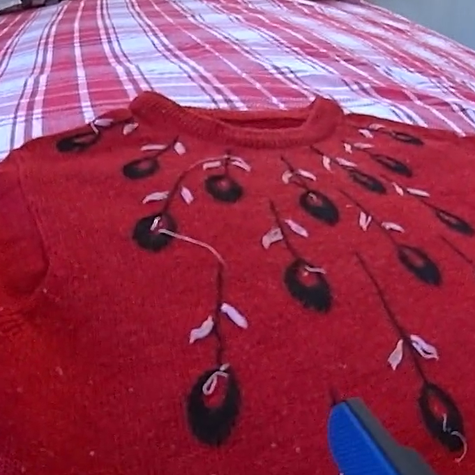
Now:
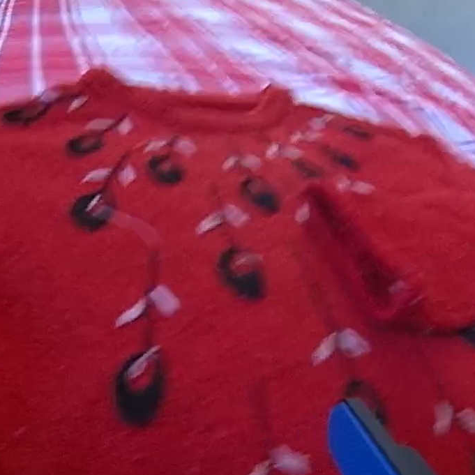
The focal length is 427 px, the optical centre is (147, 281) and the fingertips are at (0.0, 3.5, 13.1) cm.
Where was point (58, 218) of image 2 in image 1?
[120, 242]
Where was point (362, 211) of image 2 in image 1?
[419, 217]
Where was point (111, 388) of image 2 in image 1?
[182, 407]
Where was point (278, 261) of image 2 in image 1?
[342, 272]
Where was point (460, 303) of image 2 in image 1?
out of view
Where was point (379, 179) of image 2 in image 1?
[433, 183]
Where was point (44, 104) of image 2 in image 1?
[96, 131]
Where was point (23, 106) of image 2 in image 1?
[75, 133]
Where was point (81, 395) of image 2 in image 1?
[153, 416]
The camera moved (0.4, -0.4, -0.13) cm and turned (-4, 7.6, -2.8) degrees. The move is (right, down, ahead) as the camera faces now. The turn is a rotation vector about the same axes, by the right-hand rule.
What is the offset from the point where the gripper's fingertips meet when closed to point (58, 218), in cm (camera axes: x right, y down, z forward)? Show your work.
Same point in image 1: (120, 242)
Lens distortion: too large to triangulate
Depth by eye ≈ 19.8 cm
Right of the camera = (x − centre x) × depth / focal length = (58 − 147) × 19.8 / 427 = -4.1 cm
Down from the camera = (y − centre y) × depth / focal length = (218 − 281) × 19.8 / 427 = -2.9 cm
Offset = (right, down, depth) − fingertips = (-4.1, -2.9, 19.8) − (0.0, 3.5, 13.1) = (-4.1, -6.4, 6.7) cm
Between the fingers? no
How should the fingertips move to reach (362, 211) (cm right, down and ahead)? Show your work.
Same point in image 1: (419, 217)
Lens distortion: too large to triangulate
Depth by eye ≈ 20.8 cm
Right of the camera ≈ 11.6 cm
Down from the camera ≈ -3.8 cm
Offset = (right, down, depth) − fingertips = (11.6, -3.8, 20.8) − (0.0, 3.5, 13.1) = (11.6, -7.3, 7.7) cm
Between the fingers? no
